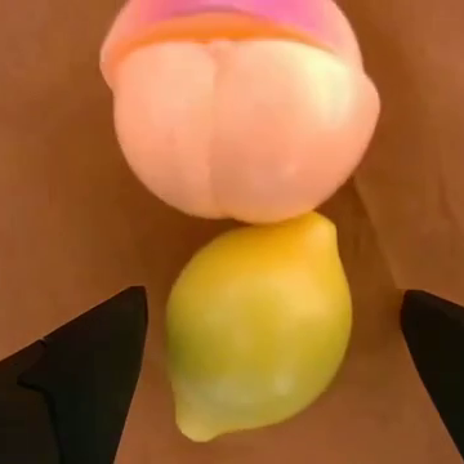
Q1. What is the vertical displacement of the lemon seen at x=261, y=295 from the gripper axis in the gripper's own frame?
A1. 13 mm up.

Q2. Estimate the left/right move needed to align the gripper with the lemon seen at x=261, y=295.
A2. 4 mm left.

